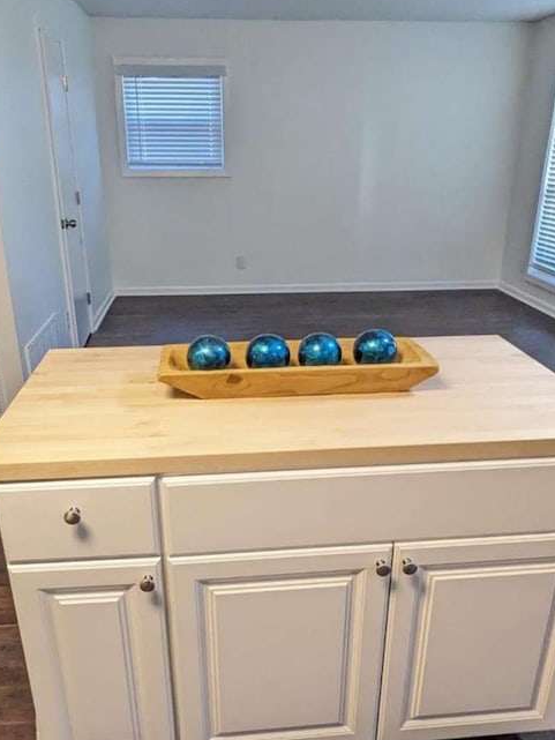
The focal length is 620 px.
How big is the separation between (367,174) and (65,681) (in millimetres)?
5407

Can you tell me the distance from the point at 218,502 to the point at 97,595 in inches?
11.8

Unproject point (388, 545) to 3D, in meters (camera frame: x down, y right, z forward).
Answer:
(0.34, 0.21, 1.18)

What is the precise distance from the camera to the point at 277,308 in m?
5.51

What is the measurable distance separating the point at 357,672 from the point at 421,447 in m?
0.53

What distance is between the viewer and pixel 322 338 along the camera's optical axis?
1382mm

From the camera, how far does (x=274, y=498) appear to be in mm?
1120

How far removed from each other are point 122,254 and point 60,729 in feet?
16.5

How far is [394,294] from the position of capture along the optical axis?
6.03m

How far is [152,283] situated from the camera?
5.97 metres

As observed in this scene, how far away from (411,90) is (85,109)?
2.88m

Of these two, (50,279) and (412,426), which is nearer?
(412,426)

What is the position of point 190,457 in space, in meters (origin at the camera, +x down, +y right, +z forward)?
(0.15, -0.15, 1.07)

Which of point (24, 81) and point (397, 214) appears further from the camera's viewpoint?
point (397, 214)

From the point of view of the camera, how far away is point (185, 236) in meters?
5.86

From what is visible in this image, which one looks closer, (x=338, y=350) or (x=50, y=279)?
(x=338, y=350)

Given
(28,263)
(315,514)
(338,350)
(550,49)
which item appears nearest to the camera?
(315,514)

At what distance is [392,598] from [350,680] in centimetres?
23

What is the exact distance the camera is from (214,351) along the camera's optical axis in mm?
1327

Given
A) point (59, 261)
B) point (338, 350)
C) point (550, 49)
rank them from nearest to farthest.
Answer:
point (338, 350) < point (59, 261) < point (550, 49)

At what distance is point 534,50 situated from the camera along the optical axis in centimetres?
560

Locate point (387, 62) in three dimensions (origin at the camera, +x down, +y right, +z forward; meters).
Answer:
(-2.74, 0.98, 5.57)

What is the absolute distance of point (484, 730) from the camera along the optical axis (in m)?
1.39
